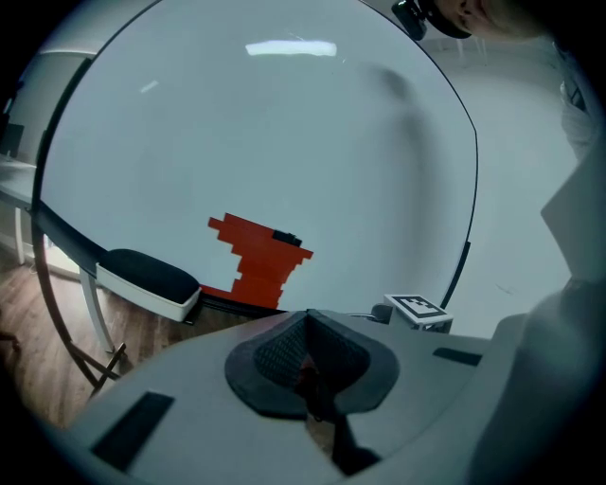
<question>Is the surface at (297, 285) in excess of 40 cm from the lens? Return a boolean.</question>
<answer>false</answer>
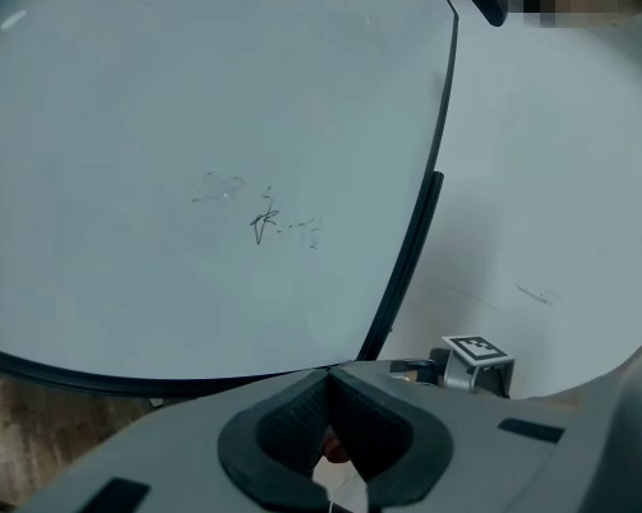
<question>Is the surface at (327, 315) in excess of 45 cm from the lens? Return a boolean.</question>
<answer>false</answer>
